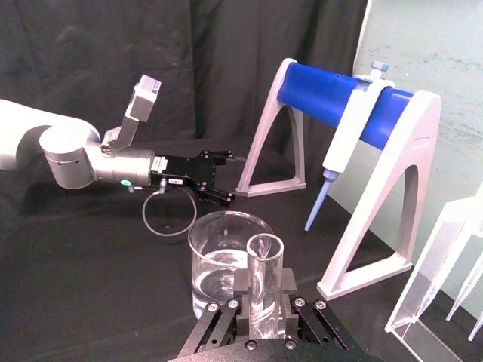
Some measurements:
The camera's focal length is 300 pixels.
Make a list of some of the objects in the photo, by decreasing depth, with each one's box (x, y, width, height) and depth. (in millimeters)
- clear glass beaker: [188, 211, 84, 107], 377 mm
- white and blue pipette: [304, 62, 91, 170], 347 mm
- blue and white pipette stand: [237, 59, 203, 240], 317 mm

